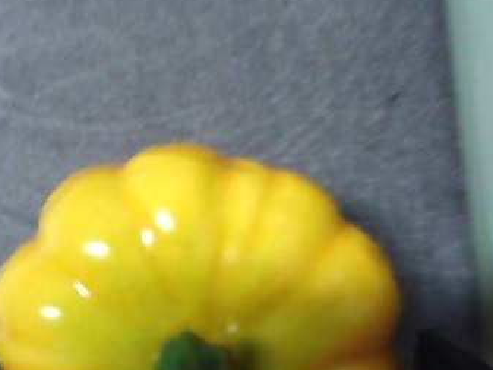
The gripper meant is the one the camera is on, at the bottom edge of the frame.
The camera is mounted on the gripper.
**Question:** Is the pumpkin seen at (196, 354) left or right of the gripper, and by how much in mm? Reply in plain English.
**Answer:** The TCP must translate sideways to align with the pumpkin seen at (196, 354), by 2 mm left.

